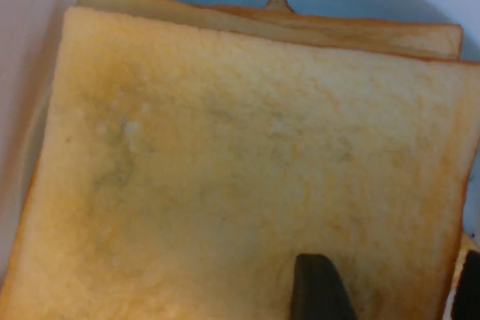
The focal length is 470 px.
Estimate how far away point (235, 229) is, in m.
0.118
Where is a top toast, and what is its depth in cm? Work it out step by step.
Pixel: (241, 163)
Edge pixels: (39, 161), (461, 221)
Span in the image = √((461 − 39)² + (221 − 161)²) = 426 px
Physical span ≈ 10.7 cm
Distance = focal length × physical span ÷ span in the image = 470 × 10.7 ÷ 426 = 11.8 cm
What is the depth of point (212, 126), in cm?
12.3
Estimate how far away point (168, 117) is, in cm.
12.4
